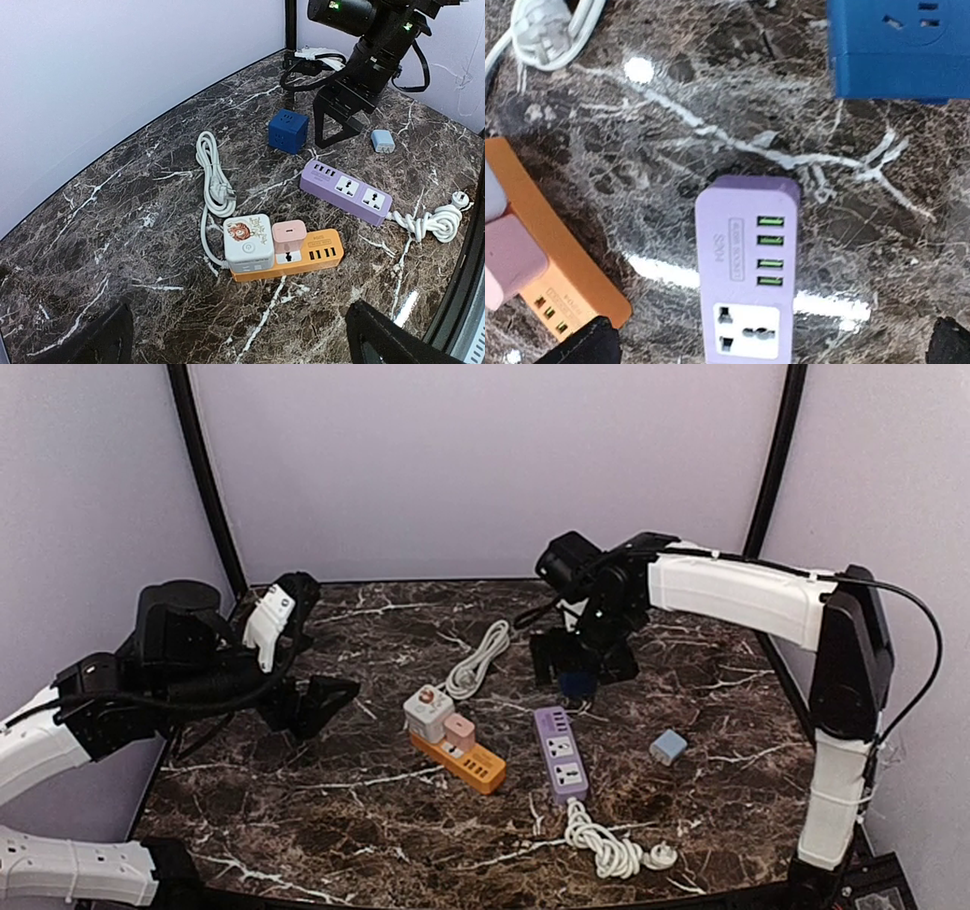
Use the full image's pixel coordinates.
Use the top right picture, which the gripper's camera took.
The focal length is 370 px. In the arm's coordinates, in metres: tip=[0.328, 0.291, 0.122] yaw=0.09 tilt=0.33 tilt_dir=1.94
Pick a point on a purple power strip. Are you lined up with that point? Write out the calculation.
Purple power strip: at (747, 296)
Where the gripper would land: (790, 246)
Offset right in the image ≈ -0.022 m
Offset up in the image ≈ -0.029 m
Image right, in the arm's axes = (cos(yaw), sin(yaw)) = (cos(0.09), sin(0.09)) = (0.996, 0.090)
Image up, in the arm's axes = (-sin(yaw), cos(yaw)) = (-0.090, 0.996)
Move = offset right × image right + offset up × image up = -0.022 × (0.996, 0.090) + (-0.029) × (-0.090, 0.996) = (-0.019, -0.031) m
Target = tip + move = (0.328, 0.291) + (-0.019, -0.031) = (0.309, 0.260) m
Distance to move = √((-0.019)² + (-0.031)²) = 0.036 m
Lined up (within 0.02 m)? 0.036 ≥ 0.02, so no
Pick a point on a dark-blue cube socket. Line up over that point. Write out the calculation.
Dark-blue cube socket: at (902, 21)
Where the gripper would land: (790, 246)
Offset right in the image ≈ 0.043 m
Offset up in the image ≈ 0.096 m
Image right, in the arm's axes = (cos(yaw), sin(yaw)) = (cos(0.09), sin(0.09)) = (0.996, 0.090)
Image up, in the arm's axes = (-sin(yaw), cos(yaw)) = (-0.090, 0.996)
Move = offset right × image right + offset up × image up = 0.043 × (0.996, 0.090) + 0.096 × (-0.090, 0.996) = (0.034, 0.099) m
Target = tip + move = (0.328, 0.291) + (0.034, 0.099) = (0.362, 0.390) m
Distance to move = √(0.034² + 0.099²) = 0.105 m
Lined up before the move (within 0.02 m)? 0.105 ≥ 0.02, so no
